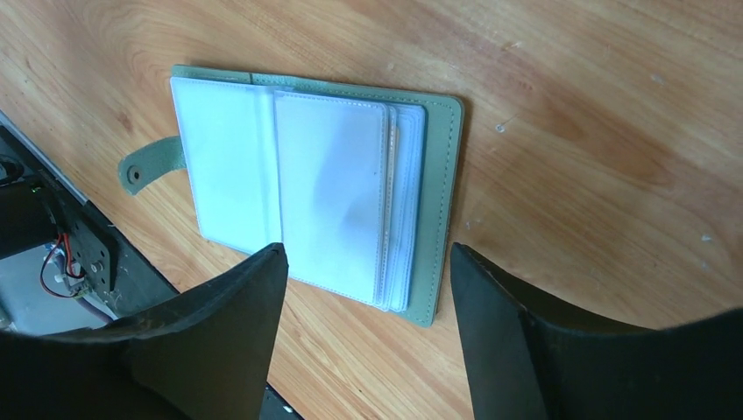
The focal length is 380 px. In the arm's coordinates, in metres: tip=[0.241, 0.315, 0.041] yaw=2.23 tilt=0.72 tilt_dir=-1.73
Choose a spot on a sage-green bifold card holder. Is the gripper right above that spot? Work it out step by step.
Sage-green bifold card holder: at (318, 159)
Where the gripper would land: (374, 237)
Error right in the picture: about -0.026 m
Error up in the picture: about 0.032 m
Picture right, in the arm's axes = (cos(yaw), sin(yaw)) = (cos(2.23), sin(2.23)) = (-0.612, 0.790)
Picture up, in the arm's axes = (-sin(yaw), cos(yaw)) = (-0.790, -0.612)
Move = error right * picture right + error up * picture up = -0.026 * (-0.612, 0.790) + 0.032 * (-0.790, -0.612) = (-0.009, -0.040) m
Target = tip + move = (0.241, 0.315) + (-0.009, -0.040) = (0.232, 0.275) m
Distance to move = sqrt((-0.009)^2 + (-0.040)^2) = 0.041 m
Lined up (within 0.02 m)? 0.041 >= 0.02, so no
